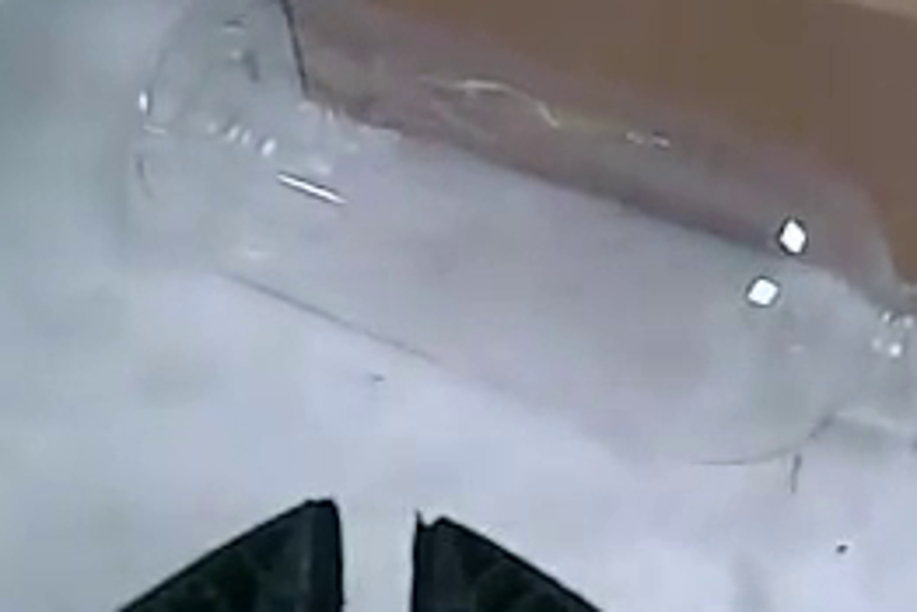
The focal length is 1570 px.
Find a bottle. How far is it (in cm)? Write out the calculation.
Pixel: (684, 295)
Edge pixels: (495, 386), (601, 94)
Apparent span = √((601 − 495)² + (386 − 94)²) = 311 px
Actual span ≈ 4.4 cm
Depth = focal length × actual span ÷ apparent span = 1570 × 4.4 ÷ 311 = 22.2 cm
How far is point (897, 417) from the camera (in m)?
0.209
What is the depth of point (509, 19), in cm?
21.3
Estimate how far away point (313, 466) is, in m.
0.211
